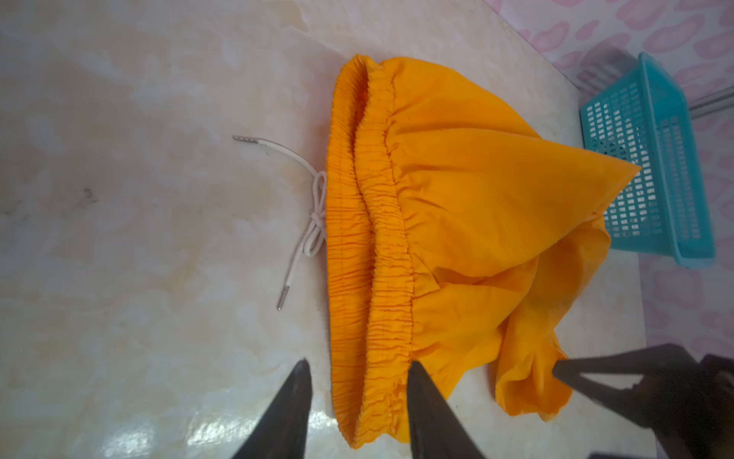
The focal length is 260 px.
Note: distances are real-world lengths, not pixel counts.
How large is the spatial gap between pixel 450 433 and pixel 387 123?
22.7 cm

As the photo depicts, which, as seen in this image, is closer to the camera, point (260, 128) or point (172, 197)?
point (172, 197)

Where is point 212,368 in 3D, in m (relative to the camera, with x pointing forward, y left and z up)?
(0.187, 0.106, -0.095)

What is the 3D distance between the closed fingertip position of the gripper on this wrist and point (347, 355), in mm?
132

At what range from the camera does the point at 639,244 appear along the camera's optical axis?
1.457 ft

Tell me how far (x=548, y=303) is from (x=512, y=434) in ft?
0.537

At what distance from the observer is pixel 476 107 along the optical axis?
276 millimetres

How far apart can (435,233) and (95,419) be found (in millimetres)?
270

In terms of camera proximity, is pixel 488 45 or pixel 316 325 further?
pixel 488 45

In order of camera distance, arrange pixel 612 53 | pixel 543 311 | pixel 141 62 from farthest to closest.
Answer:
pixel 612 53 → pixel 543 311 → pixel 141 62

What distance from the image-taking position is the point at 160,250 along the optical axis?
181 mm

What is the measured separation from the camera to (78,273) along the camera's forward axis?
0.527ft

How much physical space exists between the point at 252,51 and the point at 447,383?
334 millimetres

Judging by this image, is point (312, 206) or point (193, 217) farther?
point (312, 206)

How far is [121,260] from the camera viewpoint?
0.561 feet

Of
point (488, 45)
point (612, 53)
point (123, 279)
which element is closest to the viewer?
point (123, 279)

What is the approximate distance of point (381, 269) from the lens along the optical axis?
0.671 ft

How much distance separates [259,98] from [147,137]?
0.090 metres

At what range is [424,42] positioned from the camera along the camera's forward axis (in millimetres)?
341

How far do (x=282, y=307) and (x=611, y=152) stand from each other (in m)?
0.634

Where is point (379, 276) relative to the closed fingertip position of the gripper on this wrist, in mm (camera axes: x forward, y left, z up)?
(110, -17, 16)

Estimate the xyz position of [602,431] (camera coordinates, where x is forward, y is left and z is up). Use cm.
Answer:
(42.7, -40.7, -31.5)

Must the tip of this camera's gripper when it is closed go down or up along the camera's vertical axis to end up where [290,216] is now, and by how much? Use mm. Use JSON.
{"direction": "up", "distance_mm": 61}

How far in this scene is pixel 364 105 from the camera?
0.769ft

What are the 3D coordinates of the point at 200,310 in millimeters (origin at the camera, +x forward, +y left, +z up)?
(188, 115, -55)

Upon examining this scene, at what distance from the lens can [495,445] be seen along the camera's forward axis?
1.017ft

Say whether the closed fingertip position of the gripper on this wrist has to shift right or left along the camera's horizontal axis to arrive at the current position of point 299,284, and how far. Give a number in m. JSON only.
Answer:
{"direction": "left", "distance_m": 0.051}
